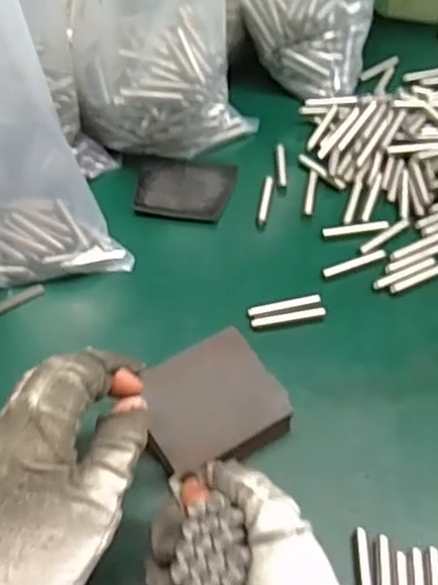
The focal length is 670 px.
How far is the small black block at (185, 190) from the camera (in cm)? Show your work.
Edges: (137, 185), (230, 196)
Physical size ≈ 7.5 cm
Size in pixels = √((230 - 137)² + (196 - 185)²) = 94 px
Distance = focal length × physical size / size in pixels = 670 × 7.5 / 94 = 53.5 cm
